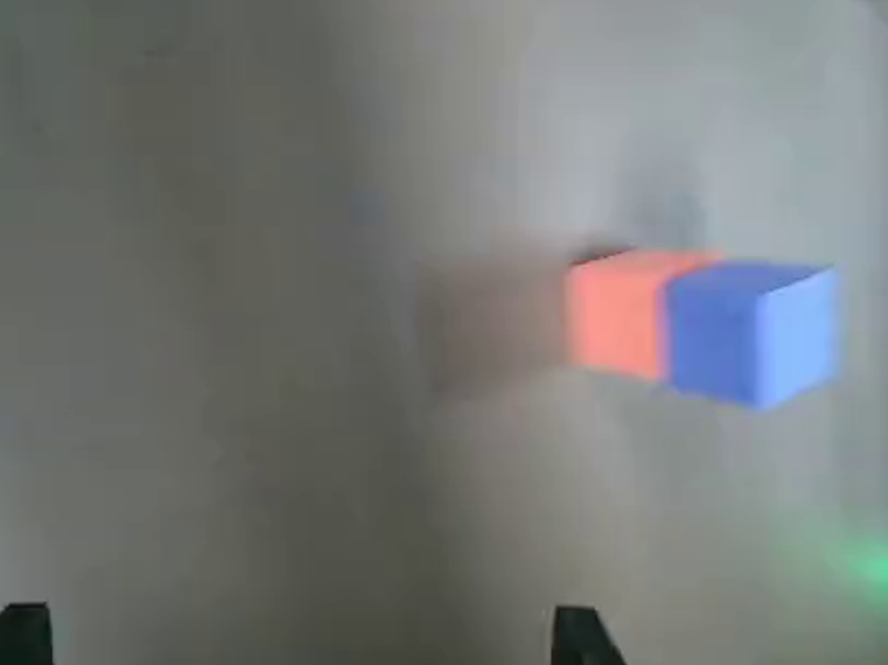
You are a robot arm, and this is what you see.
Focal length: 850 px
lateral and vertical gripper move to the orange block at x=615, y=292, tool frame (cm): 15.0 to the right; 3.8 up
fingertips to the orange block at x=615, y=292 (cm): 36.5
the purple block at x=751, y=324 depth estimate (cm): 40.7
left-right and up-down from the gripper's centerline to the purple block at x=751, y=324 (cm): 19.5 to the right; 2.7 up
